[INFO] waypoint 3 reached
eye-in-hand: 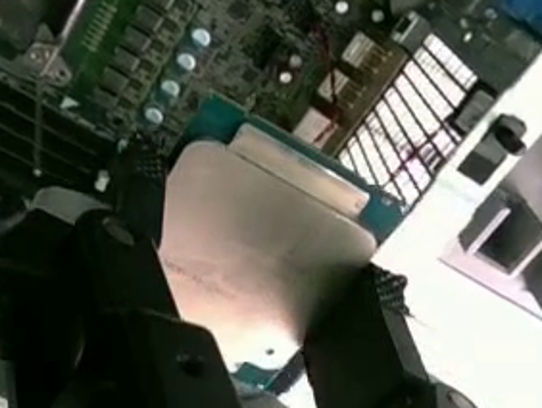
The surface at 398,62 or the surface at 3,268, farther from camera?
the surface at 398,62
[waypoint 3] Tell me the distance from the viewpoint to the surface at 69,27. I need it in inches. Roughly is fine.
approx. 13 inches
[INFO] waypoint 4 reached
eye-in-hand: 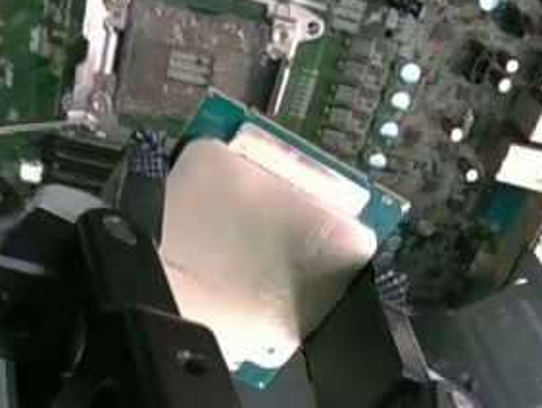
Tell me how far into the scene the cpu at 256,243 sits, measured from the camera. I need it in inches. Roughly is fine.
approx. 6 inches
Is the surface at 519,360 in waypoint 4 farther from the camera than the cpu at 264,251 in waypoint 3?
yes
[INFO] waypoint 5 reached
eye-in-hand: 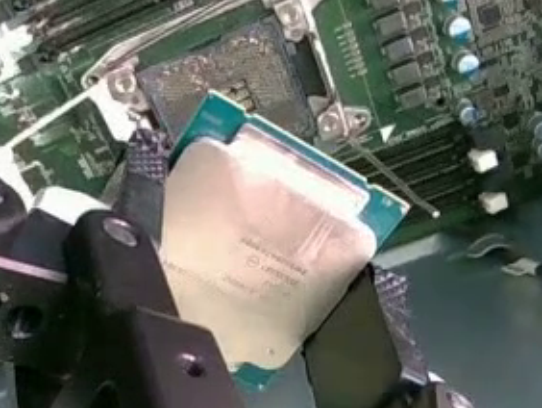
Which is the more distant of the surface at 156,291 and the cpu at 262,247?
the cpu at 262,247
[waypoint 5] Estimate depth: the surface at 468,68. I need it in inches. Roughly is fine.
approx. 12 inches
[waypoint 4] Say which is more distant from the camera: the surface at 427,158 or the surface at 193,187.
the surface at 427,158
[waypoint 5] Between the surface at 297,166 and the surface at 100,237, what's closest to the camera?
the surface at 100,237
